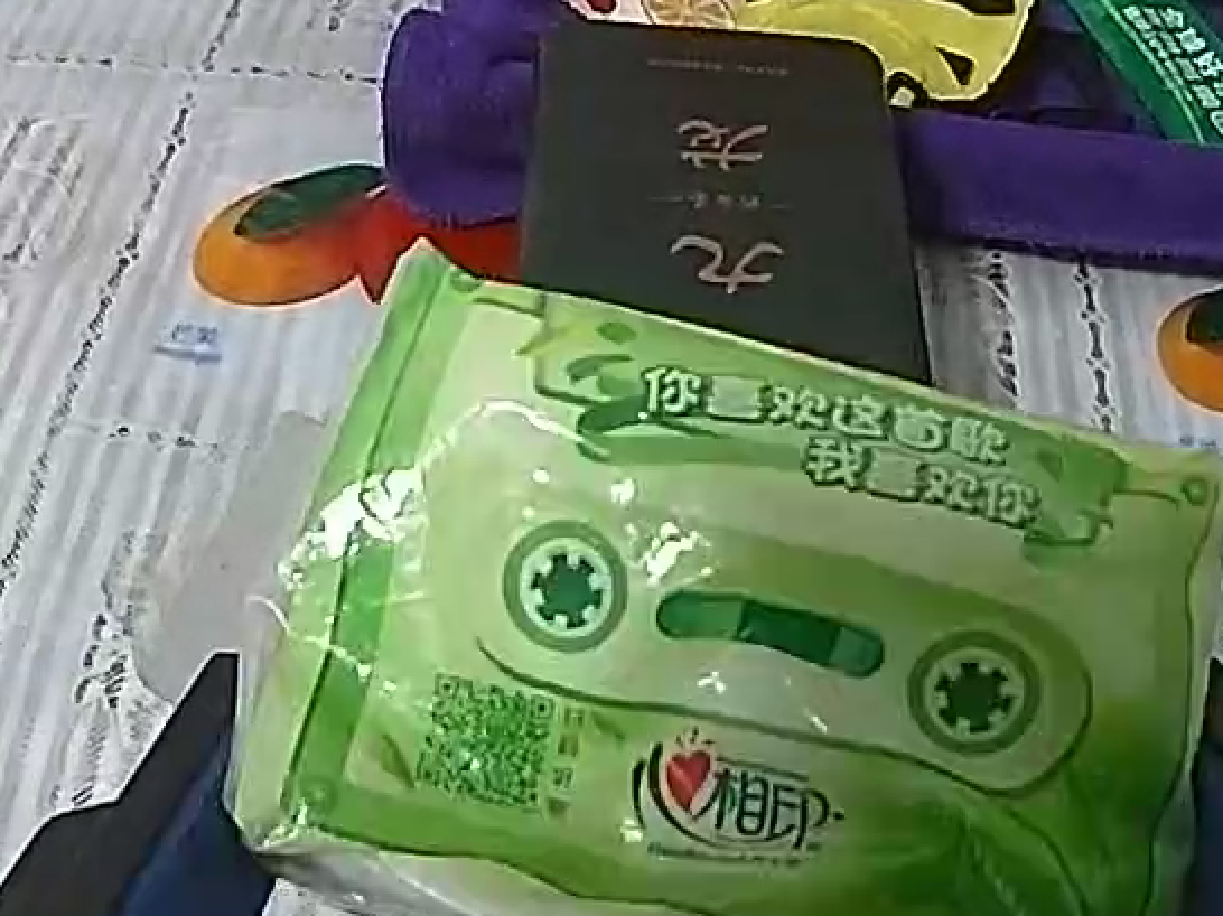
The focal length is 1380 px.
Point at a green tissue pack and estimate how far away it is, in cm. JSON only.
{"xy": [740, 648], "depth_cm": 9.9}
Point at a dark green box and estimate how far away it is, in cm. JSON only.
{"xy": [729, 200], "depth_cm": 27.2}
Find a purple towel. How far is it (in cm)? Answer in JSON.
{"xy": [1188, 200], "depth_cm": 34.3}
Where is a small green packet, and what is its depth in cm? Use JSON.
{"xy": [1199, 66], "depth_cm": 41.4}
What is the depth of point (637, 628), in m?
0.099
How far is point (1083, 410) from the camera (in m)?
0.332
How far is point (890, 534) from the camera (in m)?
0.103
